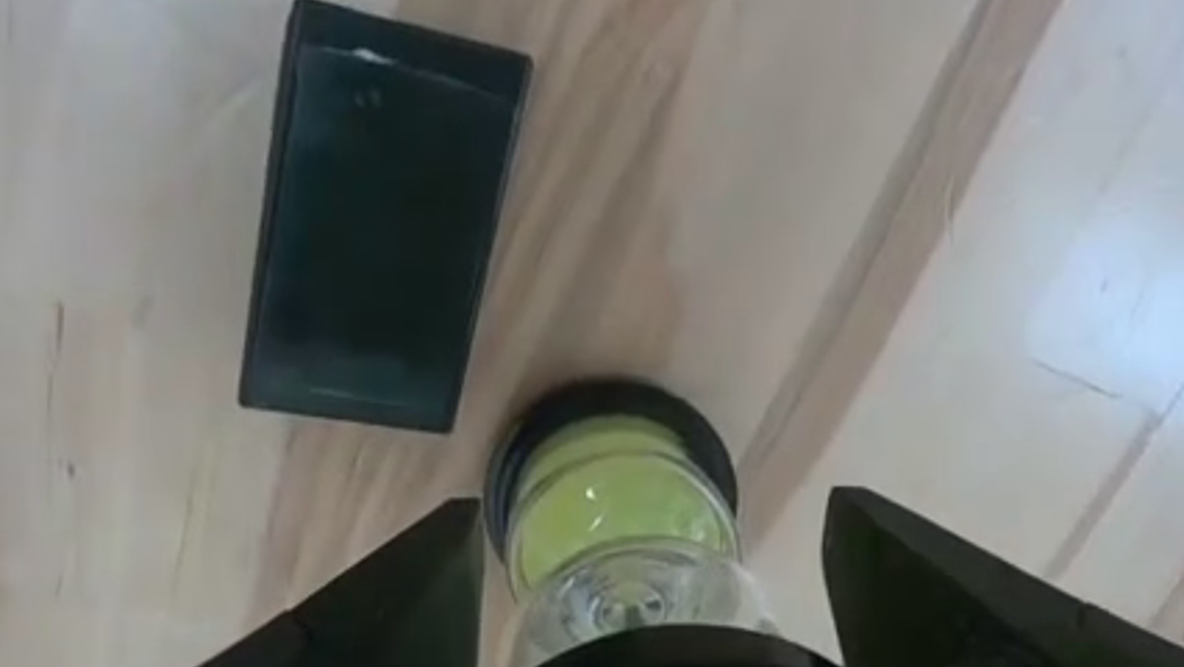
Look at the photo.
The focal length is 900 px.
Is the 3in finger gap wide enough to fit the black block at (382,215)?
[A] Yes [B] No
A
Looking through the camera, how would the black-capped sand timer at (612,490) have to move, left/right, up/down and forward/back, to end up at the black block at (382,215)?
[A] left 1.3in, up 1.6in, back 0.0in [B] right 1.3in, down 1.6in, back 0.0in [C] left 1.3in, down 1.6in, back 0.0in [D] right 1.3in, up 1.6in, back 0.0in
A
